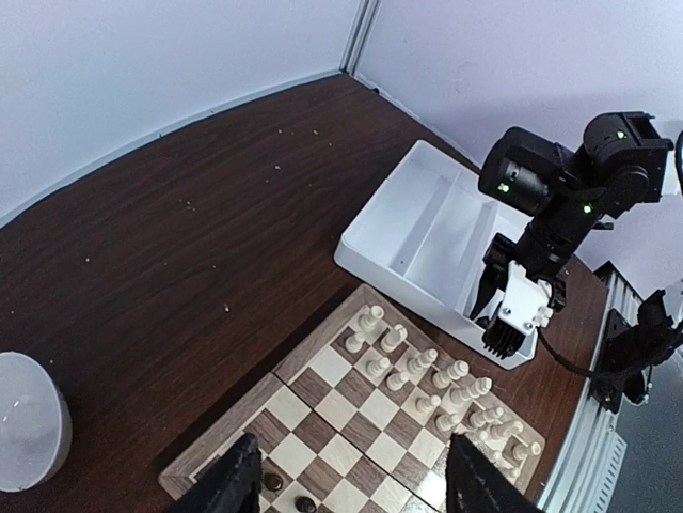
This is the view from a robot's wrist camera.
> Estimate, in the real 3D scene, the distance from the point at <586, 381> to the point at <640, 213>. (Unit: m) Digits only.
0.343
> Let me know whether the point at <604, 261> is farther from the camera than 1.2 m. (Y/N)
N.
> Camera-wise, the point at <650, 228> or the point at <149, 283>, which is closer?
point at <149, 283>
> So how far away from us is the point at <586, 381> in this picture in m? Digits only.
0.436
